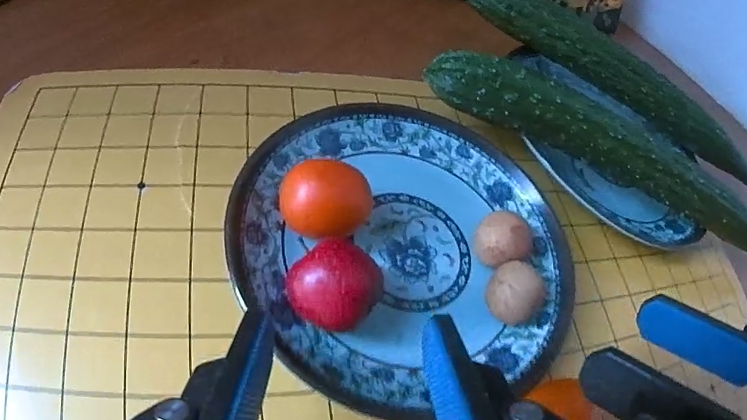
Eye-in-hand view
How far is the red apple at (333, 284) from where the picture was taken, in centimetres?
about 14.1 cm

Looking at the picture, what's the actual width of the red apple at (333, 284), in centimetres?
about 3.0 cm

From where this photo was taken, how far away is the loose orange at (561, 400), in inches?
about 5.3 in

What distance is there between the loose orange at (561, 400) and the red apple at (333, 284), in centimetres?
about 8.9 cm

